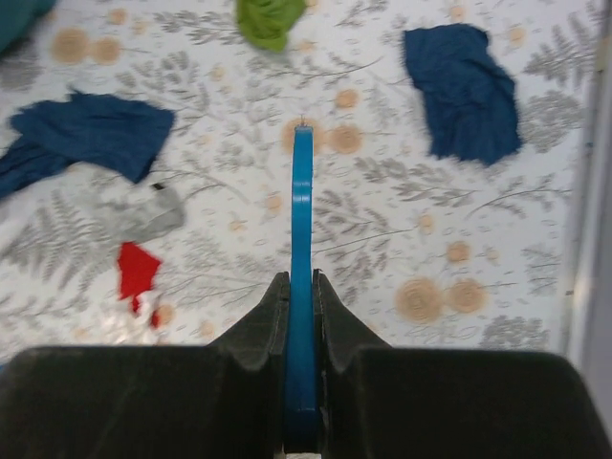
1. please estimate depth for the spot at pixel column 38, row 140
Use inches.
13.6
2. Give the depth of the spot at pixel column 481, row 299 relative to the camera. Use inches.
12.8
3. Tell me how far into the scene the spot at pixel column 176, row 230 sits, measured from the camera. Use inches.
13.9
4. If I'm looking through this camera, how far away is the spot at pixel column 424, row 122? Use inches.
13.5
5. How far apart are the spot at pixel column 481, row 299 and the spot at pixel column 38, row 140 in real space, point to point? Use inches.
16.8
